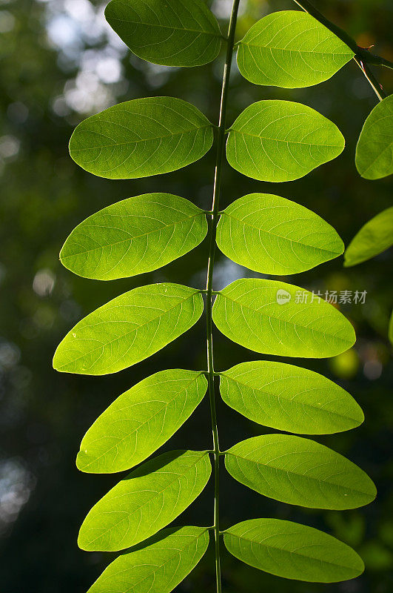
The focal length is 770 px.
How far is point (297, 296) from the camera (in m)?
0.211
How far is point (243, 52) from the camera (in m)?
0.218
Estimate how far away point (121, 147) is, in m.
0.205
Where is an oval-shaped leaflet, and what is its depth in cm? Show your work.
Position in the image: (299, 473)
Edge pixels: (225, 454), (376, 492)
Apparent size = sqrt((376 - 225)**2 + (492 - 454)**2) = 156 px
Real size ~ 4.2 cm
Depth = focal length * real size / apparent size = 770 * 4.2 / 156 = 20.7 cm
